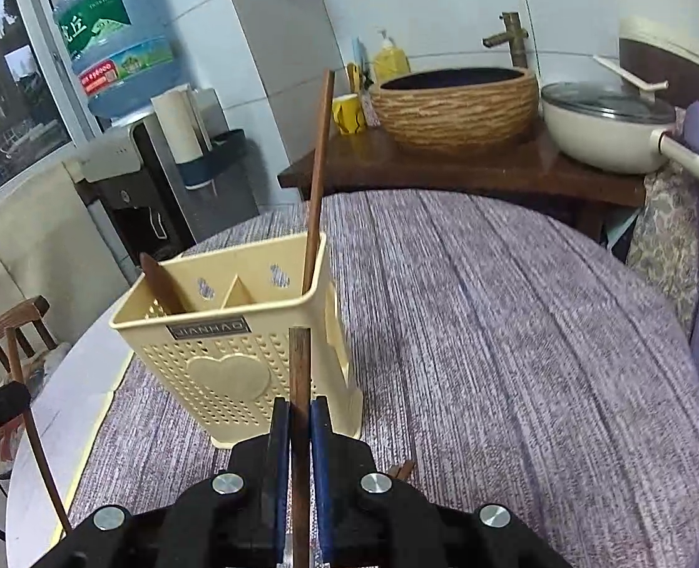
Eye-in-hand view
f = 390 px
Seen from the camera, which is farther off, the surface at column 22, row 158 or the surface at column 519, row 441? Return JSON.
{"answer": "surface at column 22, row 158"}
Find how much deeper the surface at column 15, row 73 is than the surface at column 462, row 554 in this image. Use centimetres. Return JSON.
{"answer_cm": 58}
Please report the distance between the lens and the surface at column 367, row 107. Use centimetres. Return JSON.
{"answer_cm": 98}
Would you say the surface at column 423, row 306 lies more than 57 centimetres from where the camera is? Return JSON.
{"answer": false}
